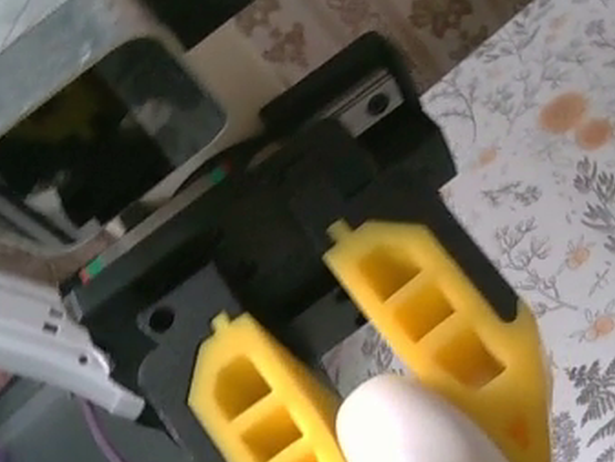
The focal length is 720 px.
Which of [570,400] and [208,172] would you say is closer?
[208,172]

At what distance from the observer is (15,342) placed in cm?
42.6

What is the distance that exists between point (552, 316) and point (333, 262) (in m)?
0.360

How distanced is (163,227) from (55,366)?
0.310 metres

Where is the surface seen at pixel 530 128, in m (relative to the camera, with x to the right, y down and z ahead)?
(0.180, -0.082, 0.569)

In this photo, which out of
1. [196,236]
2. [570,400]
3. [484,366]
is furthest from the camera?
[570,400]

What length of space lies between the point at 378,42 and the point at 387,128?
0.78 inches

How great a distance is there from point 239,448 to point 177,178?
0.199 feet

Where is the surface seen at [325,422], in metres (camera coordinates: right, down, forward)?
(0.004, 0.036, 0.132)

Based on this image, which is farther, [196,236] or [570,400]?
[570,400]

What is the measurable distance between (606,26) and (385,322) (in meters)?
0.529

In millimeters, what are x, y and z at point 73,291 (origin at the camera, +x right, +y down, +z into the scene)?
(-51, 13, 159)

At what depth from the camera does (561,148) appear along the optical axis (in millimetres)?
535

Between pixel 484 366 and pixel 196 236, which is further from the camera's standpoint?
pixel 196 236

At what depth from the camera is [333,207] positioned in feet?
0.476

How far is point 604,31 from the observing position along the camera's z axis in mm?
572

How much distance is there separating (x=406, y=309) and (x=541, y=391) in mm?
29

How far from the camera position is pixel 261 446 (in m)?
0.136

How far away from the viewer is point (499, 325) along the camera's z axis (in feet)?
0.425

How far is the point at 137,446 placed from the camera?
2.243ft

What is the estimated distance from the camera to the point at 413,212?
5.52 inches

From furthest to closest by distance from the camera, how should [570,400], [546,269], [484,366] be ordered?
1. [546,269]
2. [570,400]
3. [484,366]

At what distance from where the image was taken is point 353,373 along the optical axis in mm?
550
